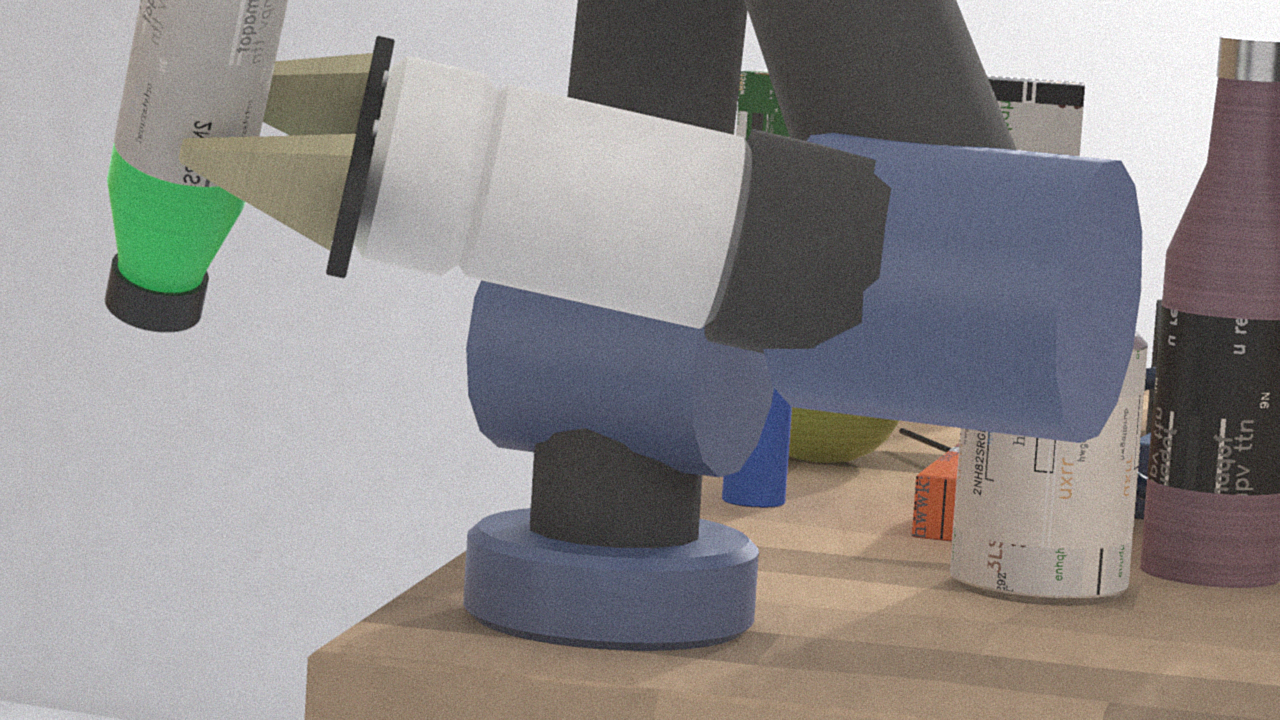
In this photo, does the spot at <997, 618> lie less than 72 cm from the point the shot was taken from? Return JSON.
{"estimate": false}

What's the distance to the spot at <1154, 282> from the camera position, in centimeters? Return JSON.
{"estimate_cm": 417}

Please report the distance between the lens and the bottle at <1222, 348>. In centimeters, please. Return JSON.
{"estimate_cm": 158}

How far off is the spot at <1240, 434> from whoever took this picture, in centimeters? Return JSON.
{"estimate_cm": 159}

